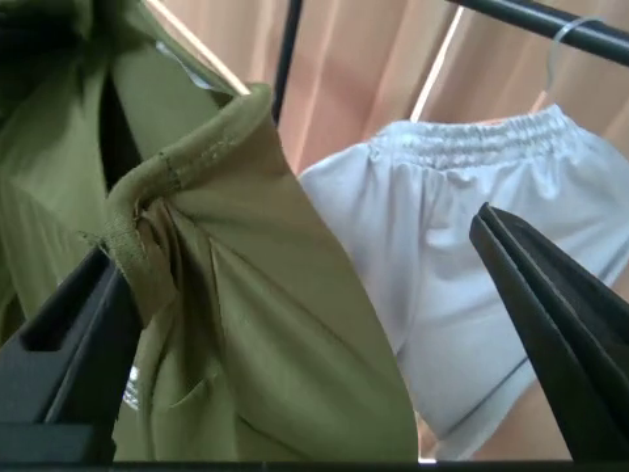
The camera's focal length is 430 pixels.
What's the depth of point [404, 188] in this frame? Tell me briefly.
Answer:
Depth: 0.414 m.
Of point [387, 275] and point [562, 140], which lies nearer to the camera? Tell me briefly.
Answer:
Point [562, 140] is closest.
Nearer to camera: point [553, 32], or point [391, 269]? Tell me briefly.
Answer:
Point [553, 32] is closer to the camera.
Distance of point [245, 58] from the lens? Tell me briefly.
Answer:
It's 0.960 m away.
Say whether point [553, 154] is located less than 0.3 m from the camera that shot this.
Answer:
No
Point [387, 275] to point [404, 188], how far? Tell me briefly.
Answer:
approx 0.123 m
